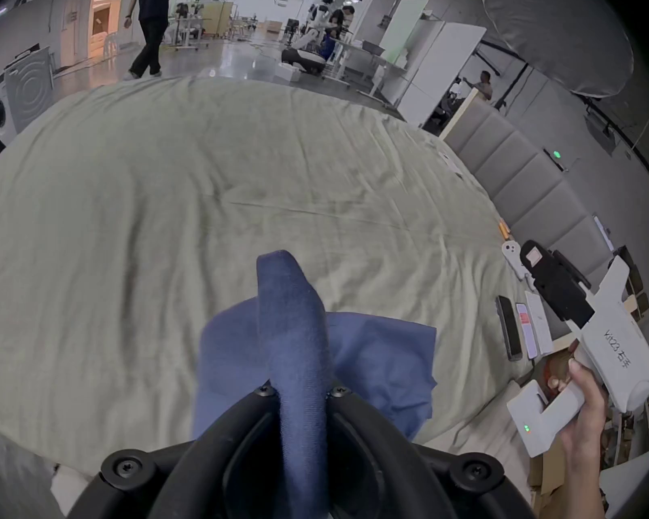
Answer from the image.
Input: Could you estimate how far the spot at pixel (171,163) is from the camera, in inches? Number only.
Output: 13.0
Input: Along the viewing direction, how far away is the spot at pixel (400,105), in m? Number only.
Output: 2.879
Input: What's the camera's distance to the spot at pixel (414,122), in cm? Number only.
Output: 256.3
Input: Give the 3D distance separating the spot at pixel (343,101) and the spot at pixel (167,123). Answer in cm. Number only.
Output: 73.0
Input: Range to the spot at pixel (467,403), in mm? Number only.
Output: 291
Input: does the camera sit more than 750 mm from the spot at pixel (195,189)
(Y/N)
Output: N
